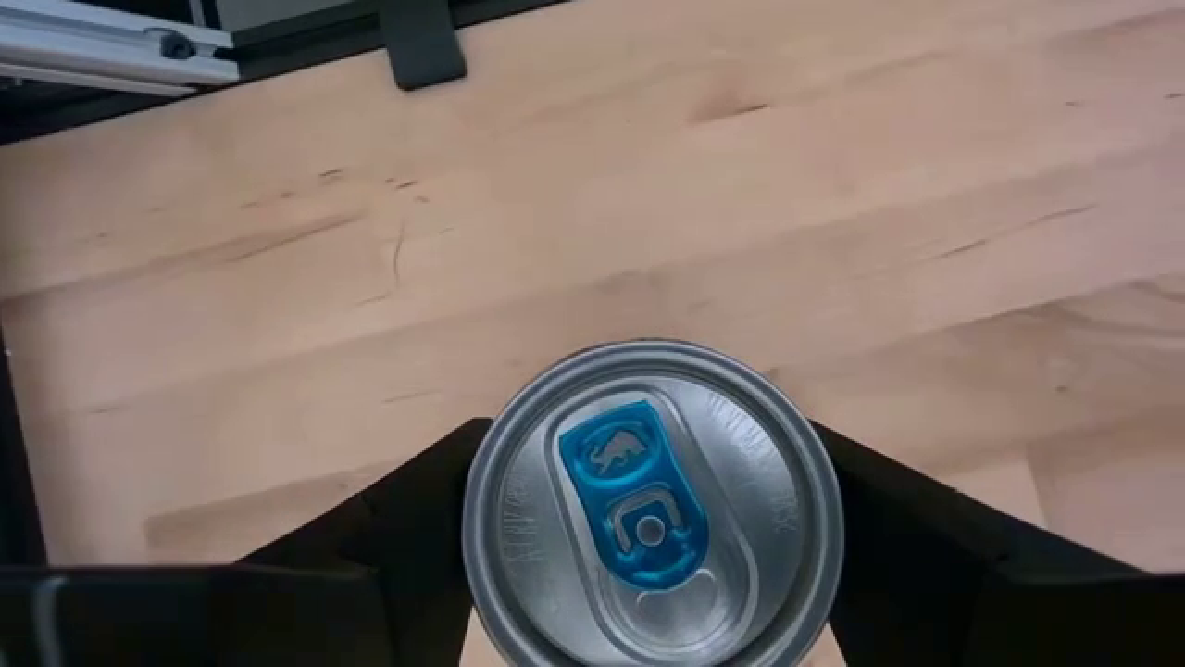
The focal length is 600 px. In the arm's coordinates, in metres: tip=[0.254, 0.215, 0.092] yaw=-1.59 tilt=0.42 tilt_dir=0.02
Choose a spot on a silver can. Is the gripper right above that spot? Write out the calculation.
Silver can: at (656, 515)
Spot straight below the gripper: (645, 438)
Gap right in the picture: about -0.001 m
Gap up in the picture: about -0.006 m
Picture right, in the arm's axes = (cos(yaw), sin(yaw)) = (cos(-1.59), sin(-1.59)) = (-0.019, -1.000)
Picture up, in the arm's axes = (-sin(yaw), cos(yaw)) = (1.000, -0.019)
Move = gap right * picture right + gap up * picture up = -0.001 * (-0.019, -1.000) + (-0.006) * (1.000, -0.019) = (-0.006, 0.001) m
New position = tip + move = (0.254, 0.215) + (-0.006, 0.001) = (0.248, 0.216) m
Distance to move = sqrt((-0.006)^2 + 0.001^2) = 0.006 m
Lined up (within 0.02 m)? 0.006 < 0.02, so yes
